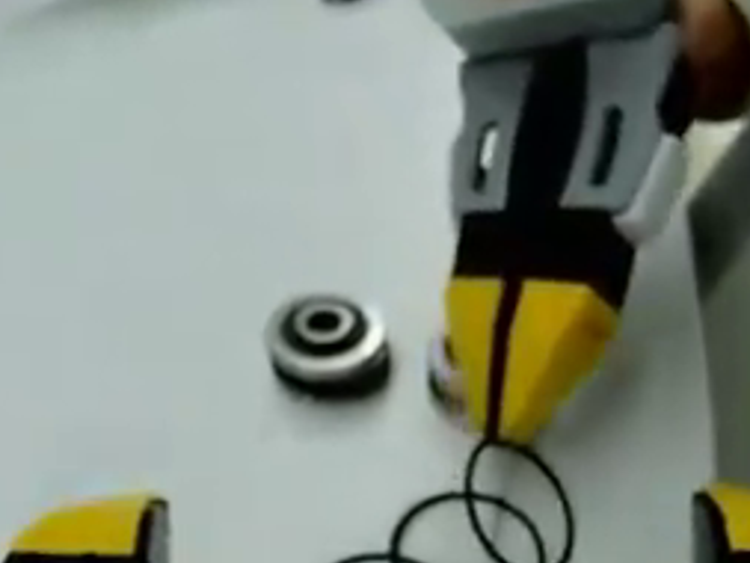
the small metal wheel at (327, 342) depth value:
20.7 centimeters.
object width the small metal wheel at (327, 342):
4.0 centimeters.
